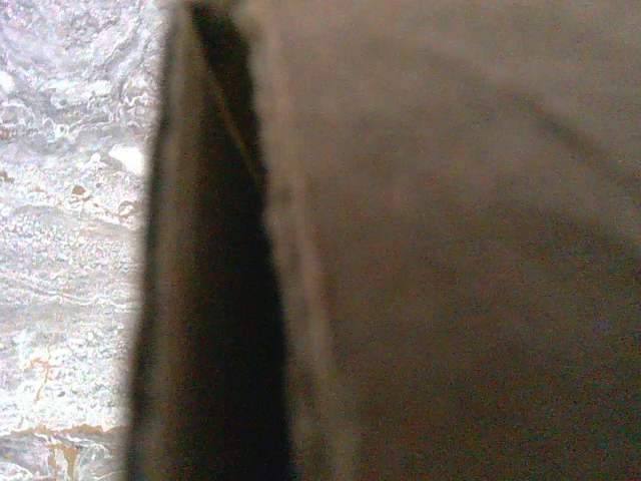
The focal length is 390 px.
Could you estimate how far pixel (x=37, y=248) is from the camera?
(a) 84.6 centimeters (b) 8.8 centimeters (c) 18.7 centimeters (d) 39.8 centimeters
(c)

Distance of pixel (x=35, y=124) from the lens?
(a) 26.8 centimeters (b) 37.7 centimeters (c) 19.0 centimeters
(c)

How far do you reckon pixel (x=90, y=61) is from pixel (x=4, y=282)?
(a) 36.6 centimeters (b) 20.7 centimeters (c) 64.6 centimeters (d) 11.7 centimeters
(d)

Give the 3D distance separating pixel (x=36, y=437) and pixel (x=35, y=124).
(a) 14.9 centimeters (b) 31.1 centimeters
(a)

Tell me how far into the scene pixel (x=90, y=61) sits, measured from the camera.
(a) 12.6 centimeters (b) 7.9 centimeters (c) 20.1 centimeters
(c)

